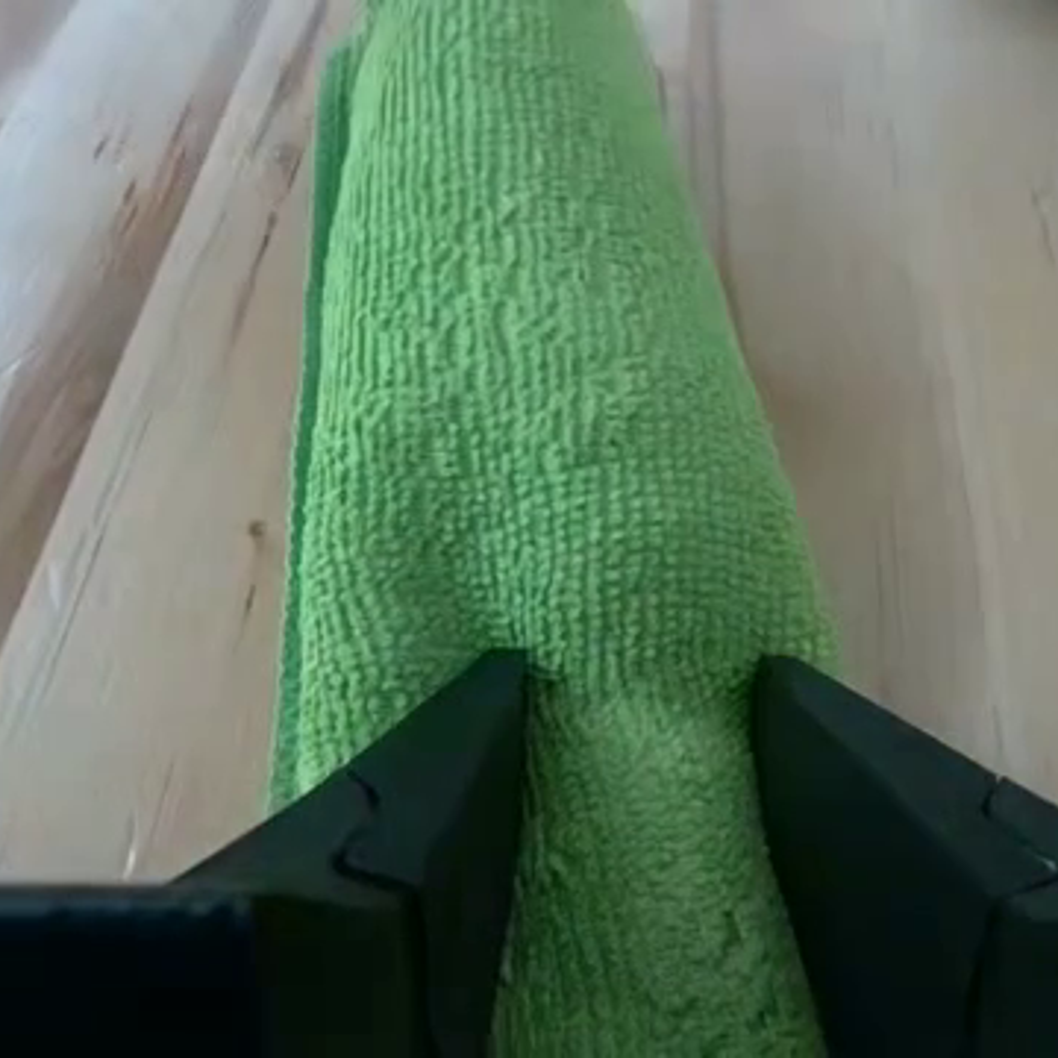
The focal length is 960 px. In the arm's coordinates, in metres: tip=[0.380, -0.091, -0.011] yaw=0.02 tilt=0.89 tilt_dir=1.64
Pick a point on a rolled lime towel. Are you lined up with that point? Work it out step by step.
Rolled lime towel: at (548, 559)
Spot straight below the gripper: (657, 703)
Offset right in the image ≈ -0.012 m
Offset up in the image ≈ 0.012 m
Image right, in the arm's axes = (cos(yaw), sin(yaw)) = (cos(0.02), sin(0.02)) = (1.000, 0.020)
Image up, in the arm's axes = (-sin(yaw), cos(yaw)) = (-0.020, 1.000)
Move = offset right · image right + offset up · image up = -0.012 · (1.000, 0.020) + 0.012 · (-0.020, 1.000) = (-0.012, 0.012) m
New position = tip + move = (0.380, -0.091) + (-0.012, 0.012) = (0.368, -0.079) m
Distance to move = √((-0.012)² + 0.012²) = 0.017 m
Lined up (within 0.02 m)? 0.017 < 0.02, so yes
